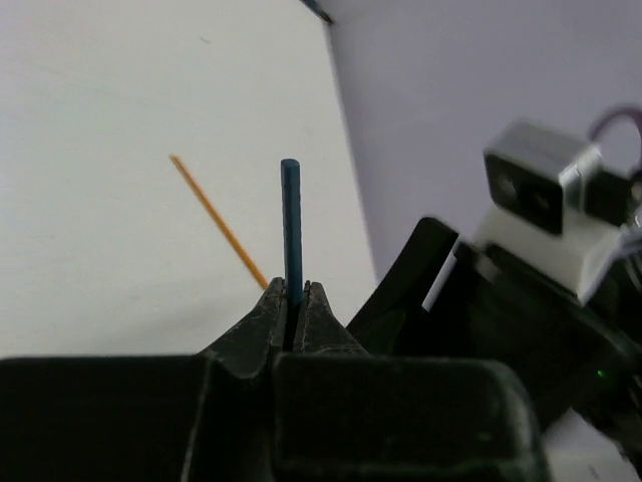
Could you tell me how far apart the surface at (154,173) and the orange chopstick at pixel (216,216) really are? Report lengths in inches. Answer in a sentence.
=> From the surface at (154,173) to the orange chopstick at pixel (216,216) it is 3.2 in.
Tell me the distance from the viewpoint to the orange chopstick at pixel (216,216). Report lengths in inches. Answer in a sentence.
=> In this image, the depth of the orange chopstick at pixel (216,216) is roughly 16.4 in.
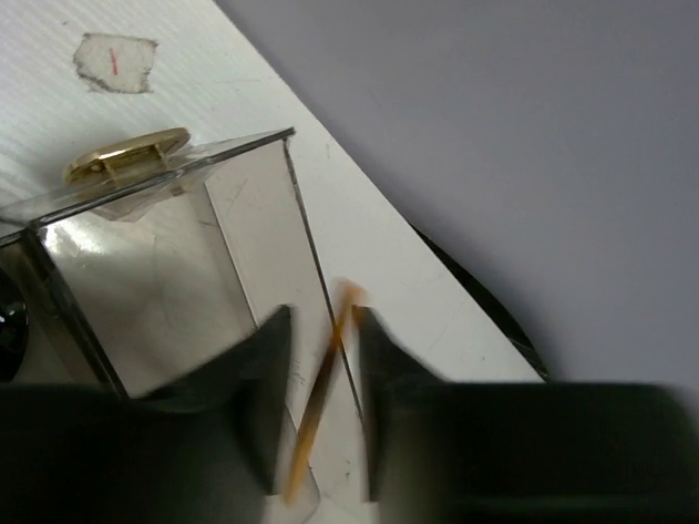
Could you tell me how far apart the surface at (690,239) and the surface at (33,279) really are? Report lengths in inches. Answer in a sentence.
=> From the surface at (690,239) to the surface at (33,279) it is 11.4 in.
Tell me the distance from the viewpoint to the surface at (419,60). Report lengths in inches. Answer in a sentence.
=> In this image, the depth of the surface at (419,60) is roughly 7.1 in.
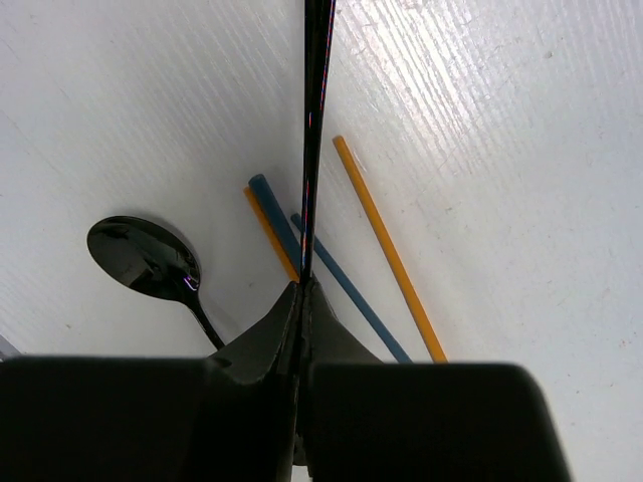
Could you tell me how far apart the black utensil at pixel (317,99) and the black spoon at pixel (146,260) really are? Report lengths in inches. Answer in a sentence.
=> From the black utensil at pixel (317,99) to the black spoon at pixel (146,260) it is 3.9 in.
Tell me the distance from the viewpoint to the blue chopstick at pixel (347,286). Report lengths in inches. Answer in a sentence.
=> In this image, the depth of the blue chopstick at pixel (347,286) is roughly 7.5 in.
